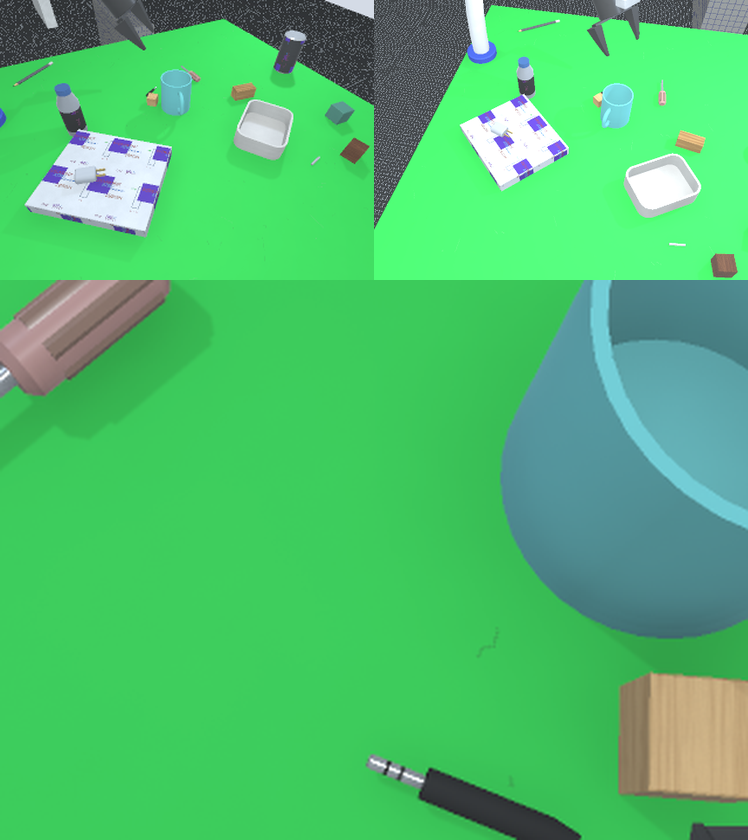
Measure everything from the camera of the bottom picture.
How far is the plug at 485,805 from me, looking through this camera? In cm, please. 25.9 cm
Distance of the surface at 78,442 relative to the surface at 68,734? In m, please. 0.073 m
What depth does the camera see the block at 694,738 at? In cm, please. 24.8 cm
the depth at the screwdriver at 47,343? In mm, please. 267 mm
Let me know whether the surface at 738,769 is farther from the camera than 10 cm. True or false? true
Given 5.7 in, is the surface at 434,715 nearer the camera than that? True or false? false
